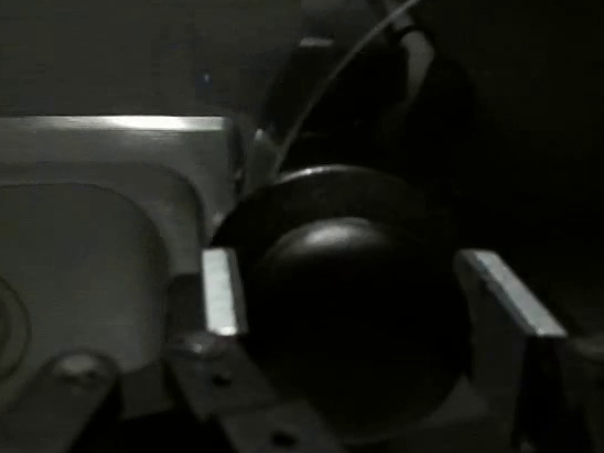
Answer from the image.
Next: depth of the spot at pixel [78, 35] minus depth of the spot at pixel [422, 391].
[a] 0.199 m
[b] 0.423 m
[a]

what's the real distance the spot at pixel [422, 391] to the spot at pixel [19, 104]
[a] 0.897 m
[b] 0.411 m
[c] 0.278 m
[d] 0.607 m
[c]

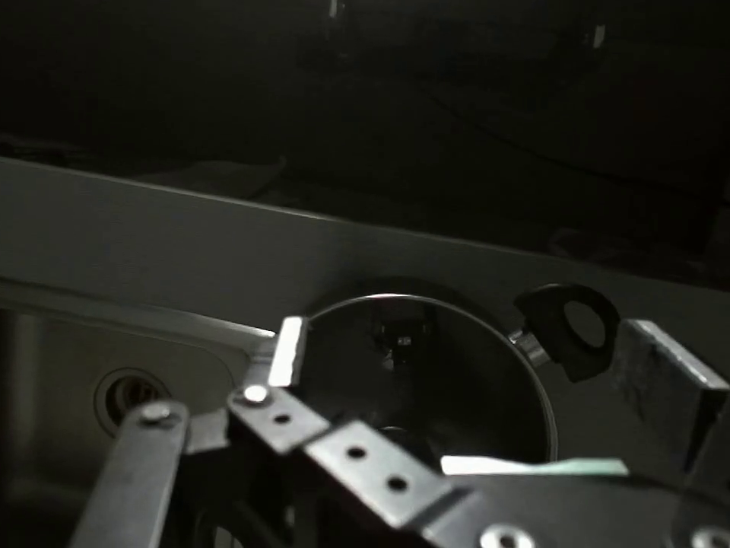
Next: depth of the spot at pixel [684, 114] minus depth of the spot at pixel [13, 239].
[a] 0.469 m
[b] 0.889 m
[a]

what's the real distance the spot at pixel [687, 148] to the spot at pixel [230, 468]
[a] 0.774 m
[b] 0.522 m
[c] 0.352 m
[d] 1.148 m
[d]

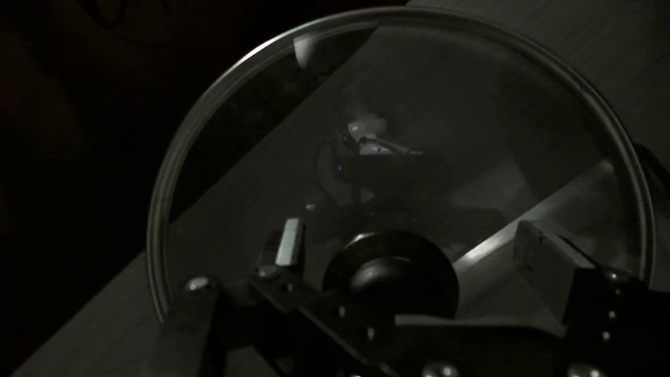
what's the real distance the spot at pixel [140, 356] to the spot at pixel [308, 82]
[a] 0.536 m
[b] 0.196 m
[c] 0.324 m
[d] 0.884 m
[b]

